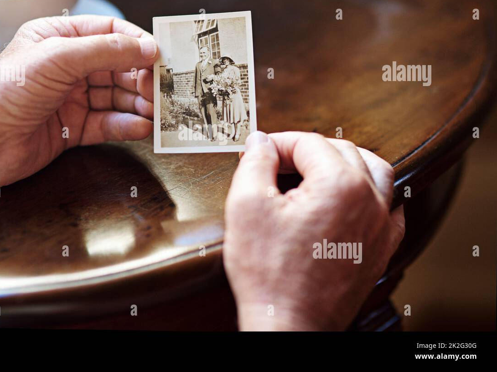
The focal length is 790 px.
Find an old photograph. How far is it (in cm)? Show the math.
Pixel: (204, 83)
Endpoints: (199, 151), (209, 14)
Apparent size = sqrt((209 - 199)^2 + (151 - 14)^2) = 137 px
True size: about 8.3 cm
Depth = focal length * true size / apparent size = 790 * 8.3 / 137 = 47.9 cm
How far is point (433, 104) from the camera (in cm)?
50.9
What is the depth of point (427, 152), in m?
0.47
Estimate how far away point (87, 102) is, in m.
0.51
